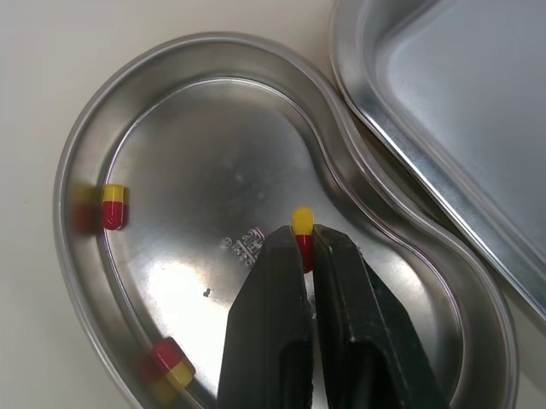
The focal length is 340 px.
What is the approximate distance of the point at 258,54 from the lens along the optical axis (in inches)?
5.32

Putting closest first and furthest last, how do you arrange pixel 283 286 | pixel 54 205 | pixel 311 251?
pixel 283 286 → pixel 311 251 → pixel 54 205

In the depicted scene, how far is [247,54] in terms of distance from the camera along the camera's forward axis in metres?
0.14

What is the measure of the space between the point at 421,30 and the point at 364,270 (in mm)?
130

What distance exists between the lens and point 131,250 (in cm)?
13.2

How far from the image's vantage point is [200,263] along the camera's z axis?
0.13m

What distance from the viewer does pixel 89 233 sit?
0.409ft

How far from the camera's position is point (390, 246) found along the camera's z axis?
12.7 centimetres

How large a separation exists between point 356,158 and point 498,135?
0.222ft

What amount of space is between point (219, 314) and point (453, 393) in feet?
0.29

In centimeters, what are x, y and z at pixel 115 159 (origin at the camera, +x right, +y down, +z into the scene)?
(-6.5, -1.8, 13.4)

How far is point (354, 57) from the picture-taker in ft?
0.41

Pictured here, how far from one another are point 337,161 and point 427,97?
0.05 m

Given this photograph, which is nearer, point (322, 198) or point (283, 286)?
point (283, 286)

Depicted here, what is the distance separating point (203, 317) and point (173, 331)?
0.01m

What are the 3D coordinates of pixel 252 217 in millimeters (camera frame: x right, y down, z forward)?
(-10, 5, 136)

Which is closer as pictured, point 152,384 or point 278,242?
point 278,242

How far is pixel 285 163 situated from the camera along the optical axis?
13.7 centimetres

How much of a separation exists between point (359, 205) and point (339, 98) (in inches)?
1.64

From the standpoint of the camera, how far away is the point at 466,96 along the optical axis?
144mm

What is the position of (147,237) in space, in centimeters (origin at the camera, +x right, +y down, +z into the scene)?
(-5.2, 1.3, 13.4)

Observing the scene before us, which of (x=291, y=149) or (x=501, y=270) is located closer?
(x=501, y=270)

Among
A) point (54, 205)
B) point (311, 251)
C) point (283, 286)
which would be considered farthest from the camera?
point (54, 205)
